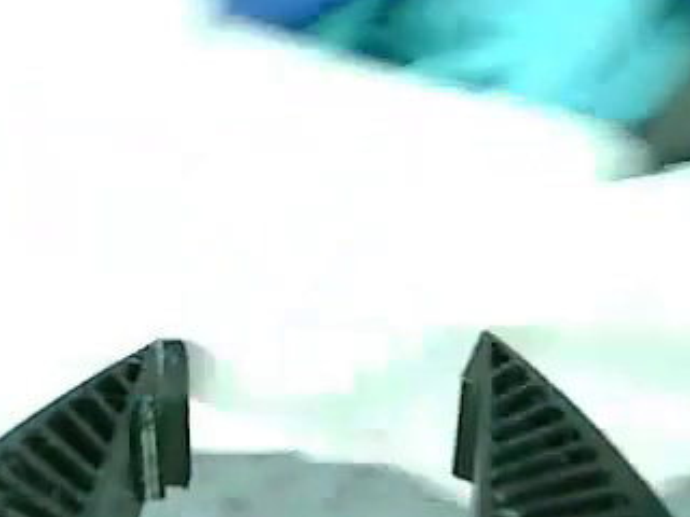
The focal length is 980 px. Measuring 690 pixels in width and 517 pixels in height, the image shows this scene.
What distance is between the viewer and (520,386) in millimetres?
123

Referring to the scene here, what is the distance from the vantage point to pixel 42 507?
9.4 cm

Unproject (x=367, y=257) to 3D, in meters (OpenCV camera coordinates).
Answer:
(0.004, 0.000, 0.157)

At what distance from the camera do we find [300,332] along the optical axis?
0.158 metres

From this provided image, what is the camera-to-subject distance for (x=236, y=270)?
155 millimetres

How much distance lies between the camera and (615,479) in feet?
0.343

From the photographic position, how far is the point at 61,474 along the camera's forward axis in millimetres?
102

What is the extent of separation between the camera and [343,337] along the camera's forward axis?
15.9 centimetres

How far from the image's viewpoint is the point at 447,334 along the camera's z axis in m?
0.161

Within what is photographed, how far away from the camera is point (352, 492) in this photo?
0.658 ft
